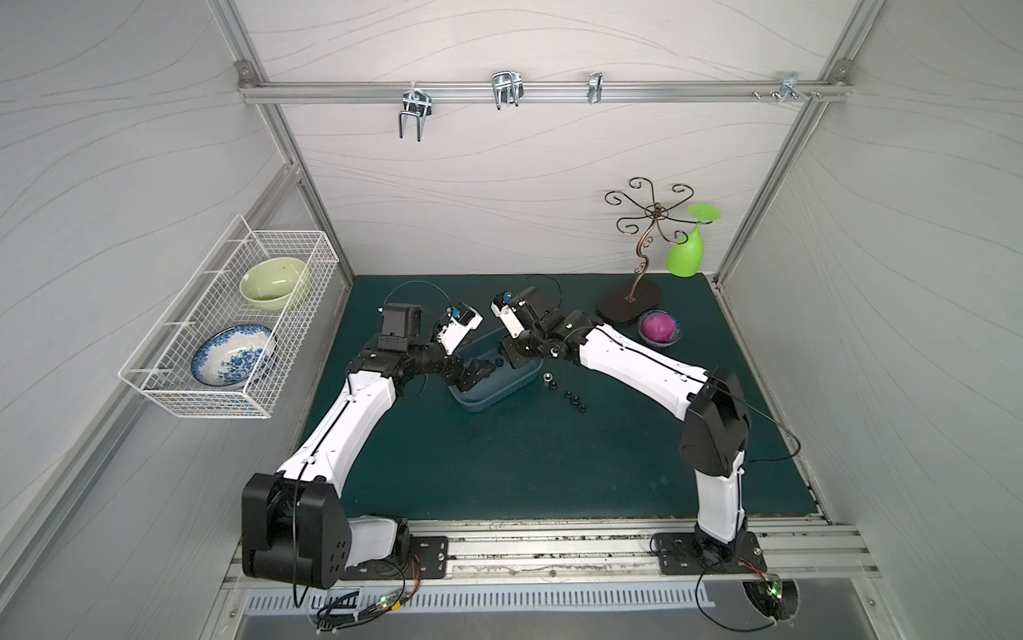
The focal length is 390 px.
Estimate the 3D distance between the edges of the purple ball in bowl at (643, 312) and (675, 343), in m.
0.12
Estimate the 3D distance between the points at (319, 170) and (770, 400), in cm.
130.1
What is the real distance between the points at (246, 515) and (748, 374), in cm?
108.8
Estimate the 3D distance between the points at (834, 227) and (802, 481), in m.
0.55
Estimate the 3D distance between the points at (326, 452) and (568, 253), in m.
0.93
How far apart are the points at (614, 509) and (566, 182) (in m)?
0.77
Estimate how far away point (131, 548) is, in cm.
56.2
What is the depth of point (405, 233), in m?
1.14
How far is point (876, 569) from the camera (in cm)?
74.8
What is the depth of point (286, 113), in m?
0.88
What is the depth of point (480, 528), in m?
0.81
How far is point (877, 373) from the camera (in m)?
0.73
